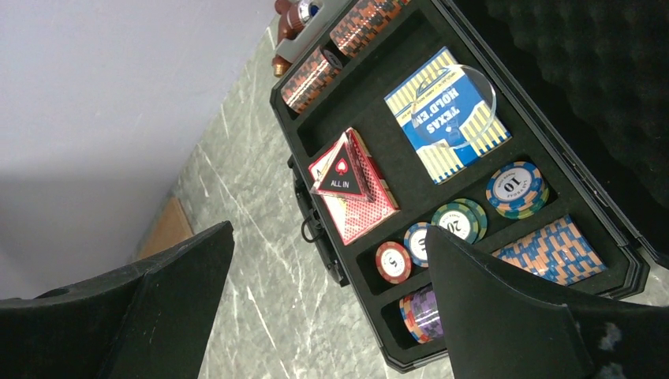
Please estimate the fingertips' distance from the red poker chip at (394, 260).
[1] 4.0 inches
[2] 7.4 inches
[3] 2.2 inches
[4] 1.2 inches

[2]

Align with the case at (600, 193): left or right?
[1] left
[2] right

[2]

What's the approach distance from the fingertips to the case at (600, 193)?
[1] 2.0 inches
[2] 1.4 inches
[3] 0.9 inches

[1]

